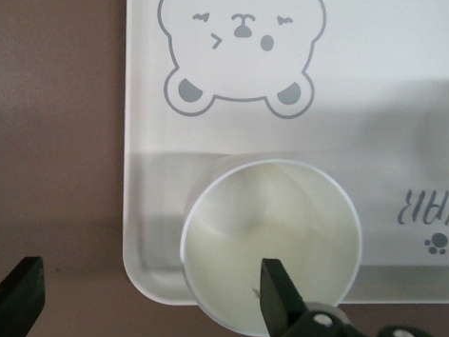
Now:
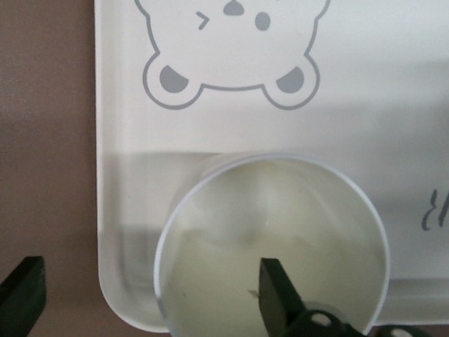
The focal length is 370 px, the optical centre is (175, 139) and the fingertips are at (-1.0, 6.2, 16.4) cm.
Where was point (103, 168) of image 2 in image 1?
[129, 166]
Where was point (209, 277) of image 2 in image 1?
[218, 257]
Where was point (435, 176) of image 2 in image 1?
[410, 178]
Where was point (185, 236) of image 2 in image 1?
[198, 225]
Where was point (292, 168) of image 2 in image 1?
[288, 169]
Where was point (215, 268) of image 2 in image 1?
[222, 251]
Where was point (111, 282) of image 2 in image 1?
[133, 262]
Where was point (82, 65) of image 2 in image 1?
[112, 76]
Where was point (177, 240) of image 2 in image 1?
[190, 226]
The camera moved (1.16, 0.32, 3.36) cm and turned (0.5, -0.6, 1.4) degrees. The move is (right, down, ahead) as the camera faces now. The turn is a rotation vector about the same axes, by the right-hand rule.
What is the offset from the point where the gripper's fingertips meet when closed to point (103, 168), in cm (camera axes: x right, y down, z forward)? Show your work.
Match in image 1: (129, 166)
Lens distortion: small
With the camera's turn undone = (129, 166) rotated by (-0.5, 0.6, -1.4) degrees = (134, 170)
Disparity in x = 134 - 103 = 31 px
Pixels from centre = 134 - 175 = -41 px
Depth = (focal length * move right - pixels from centre * move ahead) / disparity = (370 * 1.16 - (-41) * 3.36) / 31 = (429.2 - (-137.76)) / 31 = 566.96 / 31 = 18.3 cm
Right of the camera = (x - centre x) * depth / focal length = (103 - 175) * 18.3 / 370 = -3.6 cm
Down from the camera = (y - centre y) * depth / focal length = (168 - 139) * 18.3 / 370 = 1.4 cm
From the fingertips = (right, down, depth) - fingertips = (-3.6, 1.4, 18.3) - (-1.0, 6.2, 16.4) = (-2.6, -4.8, 1.9) cm
Is that point where the fingertips would close? no
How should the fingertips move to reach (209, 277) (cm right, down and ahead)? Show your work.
Match in image 1: (218, 257)
Lens distortion: small
With the camera's turn undone = (218, 257) rotated by (-0.5, 0.6, -1.4) degrees = (225, 260)
Disparity in y = 260 - 277 = -17 px
Pixels from centre = 260 - 139 = 121 px
Depth = (focal length * move down - pixels from centre * move ahead) / disparity = (370 * 0.32 - 121 * 3.36) / (-17) = (118.4 - 406.56) / (-17) = -288.16 / (-17) = 17.0 cm
Right of the camera = (x - centre x) * depth / focal length = (209 - 175) * 17.0 / 370 = 1.6 cm
Down from the camera = (y - centre y) * depth / focal length = (277 - 139) * 17.0 / 370 = 6.3 cm
From the fingertips = (right, down, depth) - fingertips = (1.6, 6.3, 17.0) - (-1.0, 6.2, 16.4) = (2.6, 0.1, 0.6) cm
Is that point where the fingertips would close? maybe
